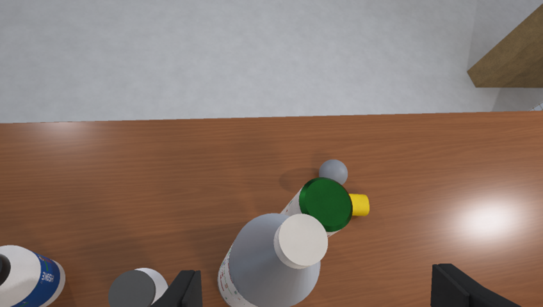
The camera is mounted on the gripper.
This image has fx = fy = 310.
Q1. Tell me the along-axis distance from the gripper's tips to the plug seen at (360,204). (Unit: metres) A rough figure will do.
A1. 0.28 m

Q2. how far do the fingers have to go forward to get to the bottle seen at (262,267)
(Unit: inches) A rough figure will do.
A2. 3 in

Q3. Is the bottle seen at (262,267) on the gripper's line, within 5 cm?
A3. yes

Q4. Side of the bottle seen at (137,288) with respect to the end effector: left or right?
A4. left

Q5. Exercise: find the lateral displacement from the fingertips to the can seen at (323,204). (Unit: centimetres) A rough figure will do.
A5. right by 3 cm

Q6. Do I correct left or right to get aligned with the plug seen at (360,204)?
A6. right

